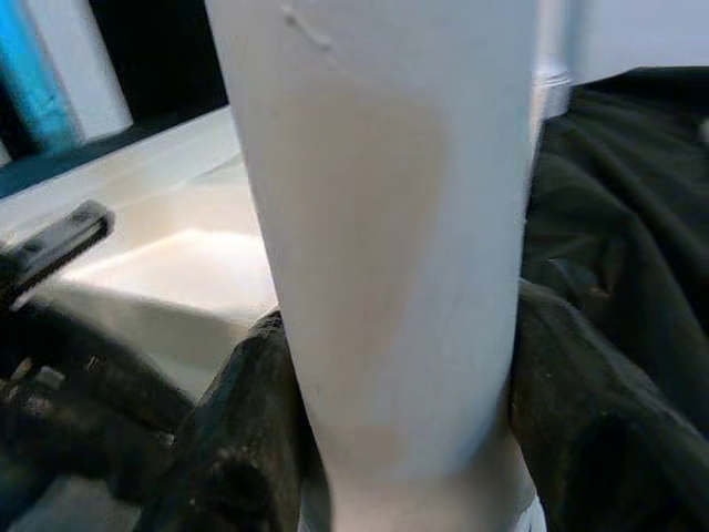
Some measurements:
(1) I need to know: is pixel 51,398 nearer the camera than pixel 475,474 is? Write 1 for yes and 0 for no.
Solution: 0
(2) How long would a straight line from pixel 475,474 to pixel 75,359 be?
Solution: About 10.6 cm.
(3) What's the depth of pixel 59,412 in this frame?
Solution: About 10.9 cm.
(4) As seen in the photo, which lies farther from the camera: pixel 526,406 or pixel 75,359?
Solution: Pixel 75,359.
(5) Depth to pixel 517,331, please.
Solution: About 6.9 cm.
